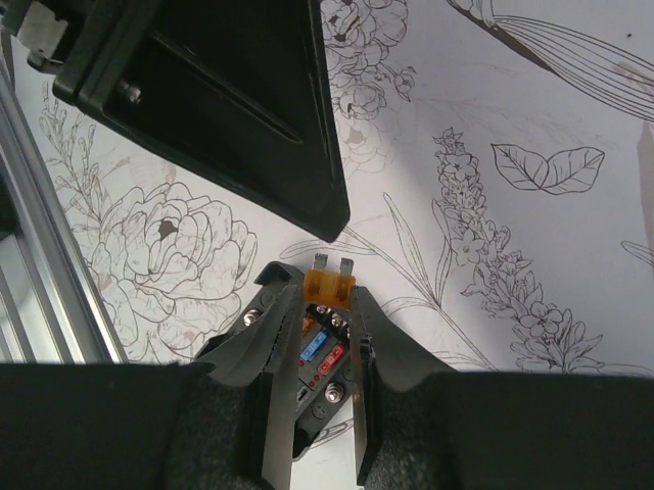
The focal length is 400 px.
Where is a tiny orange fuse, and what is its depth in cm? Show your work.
Position in the image: (328, 288)
Edge pixels: (304, 277), (354, 285)
Apparent size = √((354 − 304)² + (285 − 277)²) = 51 px
Physical size ≈ 1.9 cm
Distance from the camera = focal length × physical size / apparent size = 400 × 1.9 / 51 = 14.9 cm
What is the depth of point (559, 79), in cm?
25.6
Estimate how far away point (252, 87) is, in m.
0.11
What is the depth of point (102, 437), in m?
0.03
